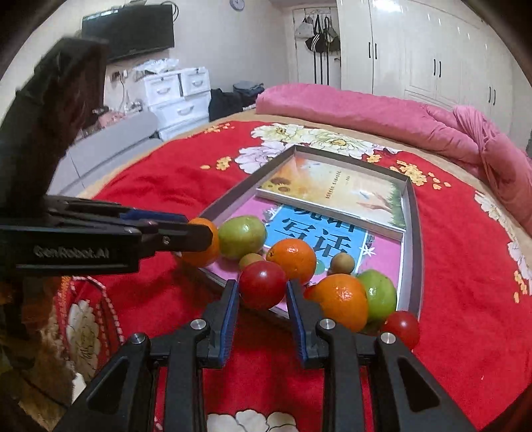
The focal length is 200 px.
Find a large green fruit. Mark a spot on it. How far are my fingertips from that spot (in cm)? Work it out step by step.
Where the fingertips would meet: at (265, 288), depth ≈ 12.9 cm
Large green fruit: at (242, 234), depth ≈ 18.1 cm
Forward = object depth - fingertip depth = 18.1 - 12.9 = 5.2 cm
Right of the fingertips ≈ -2.0 cm
Down from the fingertips ≈ -3.5 cm
Distance = sqrt(forward^2 + right^2 + down^2) = sqrt(5.2^2 + (-2.0)^2 + (-3.5)^2) = 6.6 cm
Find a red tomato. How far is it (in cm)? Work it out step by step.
Location: (263, 281)
Edge pixels: (262, 261), (262, 309)
Span in the image = 309 - 261 = 48 px
Actual span ≈ 2.9 cm
Depth = focal length * actual span / span in the image = 200 * 2.9 / 48 = 12.1 cm
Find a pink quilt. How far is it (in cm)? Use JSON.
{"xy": [416, 126], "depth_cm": 46.4}
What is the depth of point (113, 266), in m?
0.065
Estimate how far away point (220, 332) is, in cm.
7.6
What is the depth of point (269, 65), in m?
2.151
